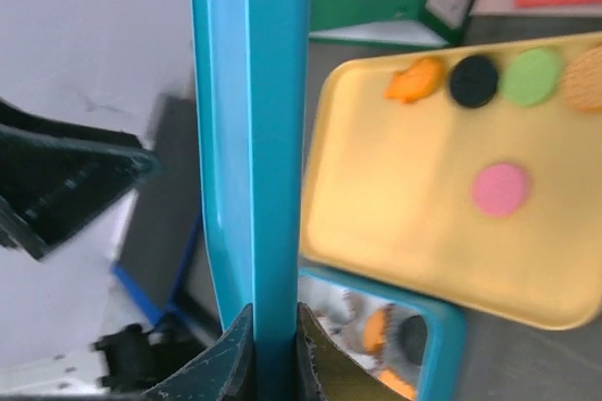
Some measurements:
[INFO] distance camera to the black cookie at (474,77): 38.6 cm.
[INFO] the pink cookie at (501,186) width, estimated: 4.5 cm.
[INFO] the black cookie at (474,77) width estimate: 4.2 cm.
[INFO] the tray at (391,215) camera range: 44.9 cm.
